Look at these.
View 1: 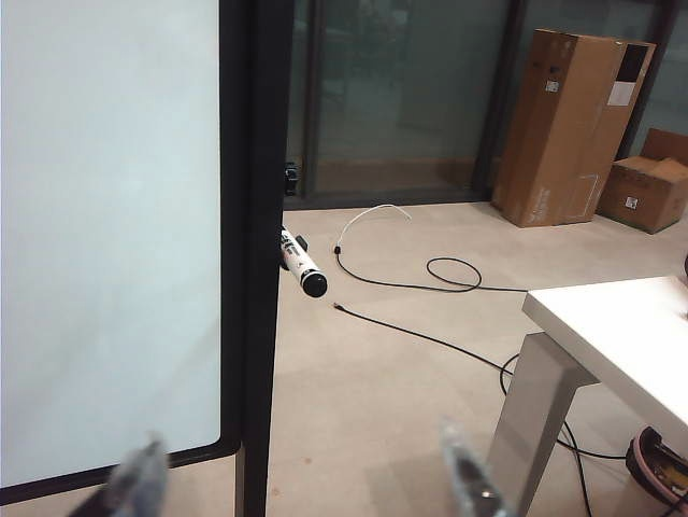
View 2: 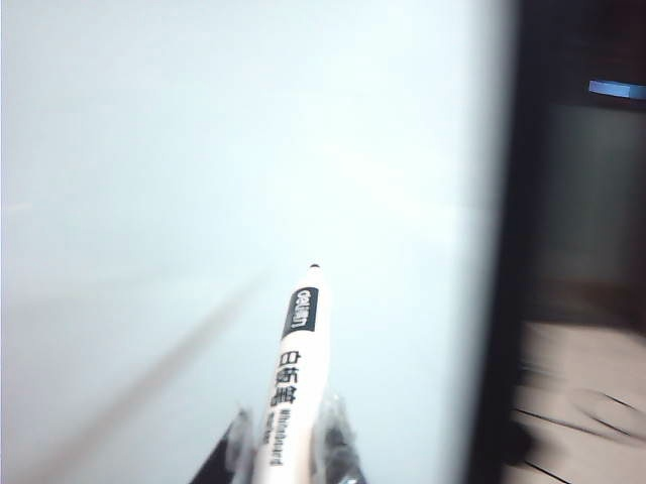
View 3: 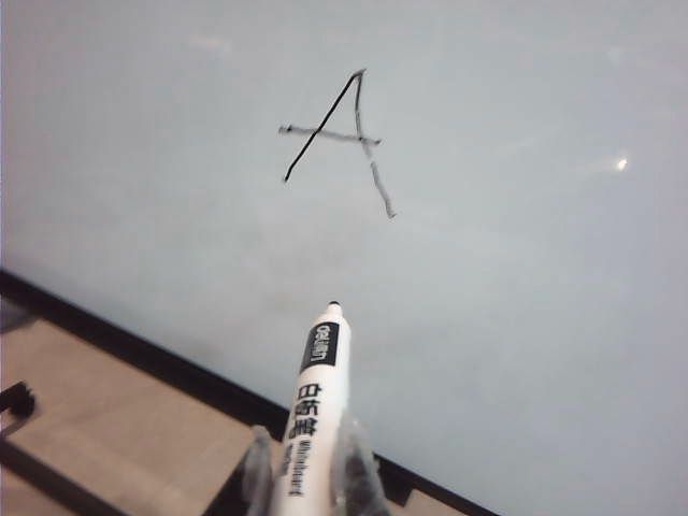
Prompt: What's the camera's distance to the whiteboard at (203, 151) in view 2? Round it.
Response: 0.2 m, roughly.

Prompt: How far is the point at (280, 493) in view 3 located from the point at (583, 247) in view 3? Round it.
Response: approx 0.3 m

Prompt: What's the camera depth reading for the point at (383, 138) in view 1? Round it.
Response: Maybe 2.7 m.

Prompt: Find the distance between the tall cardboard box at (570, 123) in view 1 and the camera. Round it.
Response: Somewhere near 2.7 m.

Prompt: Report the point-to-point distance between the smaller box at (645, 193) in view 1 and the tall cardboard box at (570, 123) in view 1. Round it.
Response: About 1.0 m.

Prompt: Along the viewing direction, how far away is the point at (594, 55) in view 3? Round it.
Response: I'd estimate 0.3 m.

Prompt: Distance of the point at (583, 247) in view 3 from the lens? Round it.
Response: It's 0.3 m away.

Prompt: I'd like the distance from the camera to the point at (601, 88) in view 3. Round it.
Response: That's 0.3 m.

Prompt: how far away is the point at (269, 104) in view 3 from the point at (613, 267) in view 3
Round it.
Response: Somewhere around 0.3 m.

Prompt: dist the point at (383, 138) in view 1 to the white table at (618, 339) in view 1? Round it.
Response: The distance is about 2.4 m.

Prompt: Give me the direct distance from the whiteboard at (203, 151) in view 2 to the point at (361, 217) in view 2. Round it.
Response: I get 0.1 m.

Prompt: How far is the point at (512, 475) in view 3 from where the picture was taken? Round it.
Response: Roughly 0.4 m.

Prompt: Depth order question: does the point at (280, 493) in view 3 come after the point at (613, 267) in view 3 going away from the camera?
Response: No

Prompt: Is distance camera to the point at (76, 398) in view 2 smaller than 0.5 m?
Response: Yes

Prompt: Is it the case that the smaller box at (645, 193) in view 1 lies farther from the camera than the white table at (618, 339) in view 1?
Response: Yes

